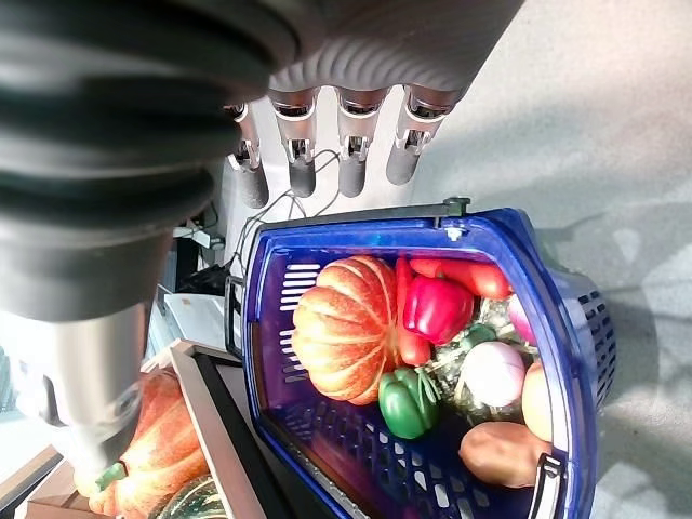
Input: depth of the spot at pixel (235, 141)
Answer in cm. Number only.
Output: 7.4
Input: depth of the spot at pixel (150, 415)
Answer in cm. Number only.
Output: 55.9
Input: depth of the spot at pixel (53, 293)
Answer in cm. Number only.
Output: 6.3
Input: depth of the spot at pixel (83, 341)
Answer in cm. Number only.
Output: 7.0
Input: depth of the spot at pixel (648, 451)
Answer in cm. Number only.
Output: 50.1
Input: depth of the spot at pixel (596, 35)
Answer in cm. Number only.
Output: 56.4
